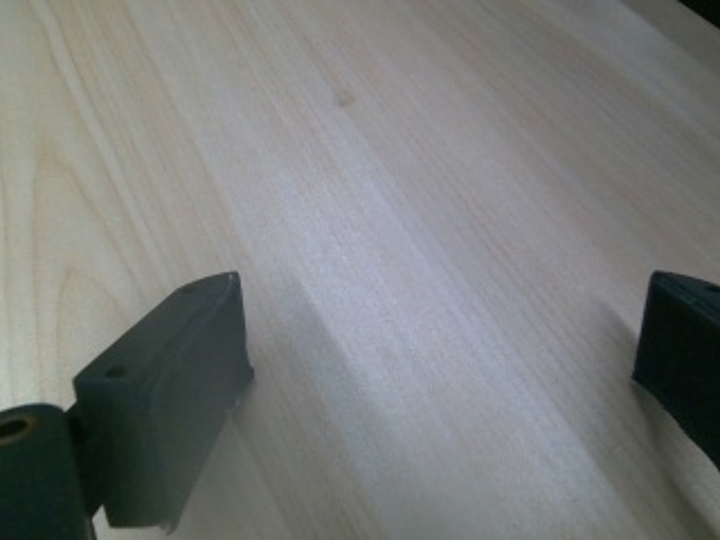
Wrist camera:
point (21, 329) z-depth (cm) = 11.3
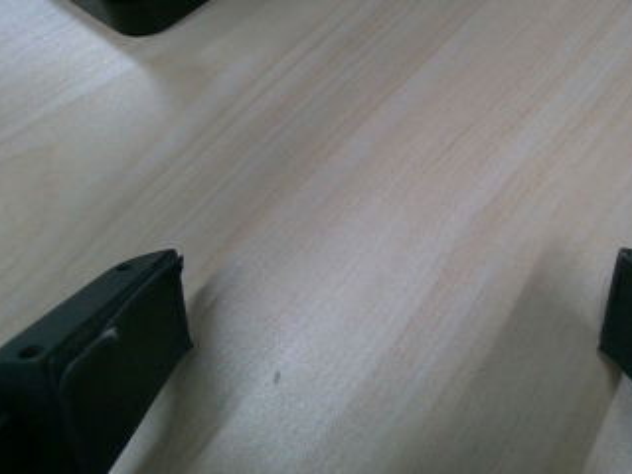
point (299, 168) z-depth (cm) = 11.9
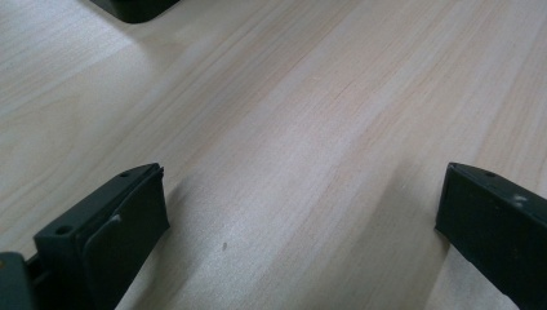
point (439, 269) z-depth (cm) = 9.1
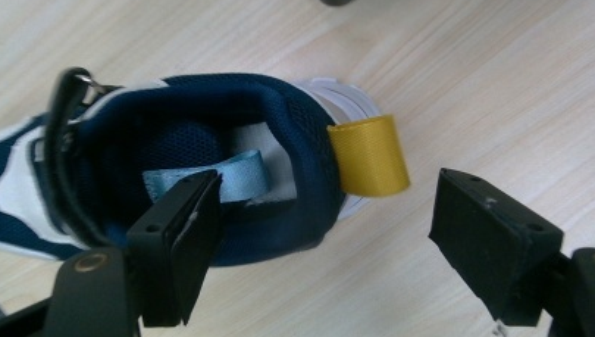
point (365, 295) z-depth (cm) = 20.1
